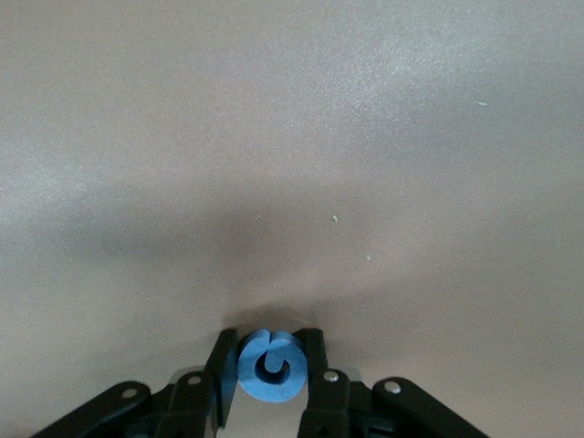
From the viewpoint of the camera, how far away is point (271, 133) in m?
0.140

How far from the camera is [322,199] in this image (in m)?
0.146

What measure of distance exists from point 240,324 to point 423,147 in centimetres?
10.8

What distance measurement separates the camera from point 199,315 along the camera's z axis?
0.153m

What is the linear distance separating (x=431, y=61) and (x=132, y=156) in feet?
0.406

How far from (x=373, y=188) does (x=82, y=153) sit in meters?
0.118

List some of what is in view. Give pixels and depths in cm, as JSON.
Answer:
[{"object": "blue letter", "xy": [271, 366], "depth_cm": 15.0}]

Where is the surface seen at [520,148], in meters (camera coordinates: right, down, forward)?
(0.093, -0.030, 0.144)

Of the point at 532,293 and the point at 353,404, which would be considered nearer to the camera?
the point at 353,404

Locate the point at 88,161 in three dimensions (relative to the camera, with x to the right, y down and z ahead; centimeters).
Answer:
(-8.2, -2.3, 14.0)

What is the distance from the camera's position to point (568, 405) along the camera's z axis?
166mm

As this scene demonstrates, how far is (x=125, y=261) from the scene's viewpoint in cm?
14.8

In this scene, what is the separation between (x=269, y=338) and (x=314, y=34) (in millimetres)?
123

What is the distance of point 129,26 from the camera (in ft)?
0.432

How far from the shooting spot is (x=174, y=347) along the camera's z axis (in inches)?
6.11

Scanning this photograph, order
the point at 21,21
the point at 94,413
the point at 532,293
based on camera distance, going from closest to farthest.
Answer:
1. the point at 94,413
2. the point at 21,21
3. the point at 532,293

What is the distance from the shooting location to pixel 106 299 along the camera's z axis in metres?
0.150
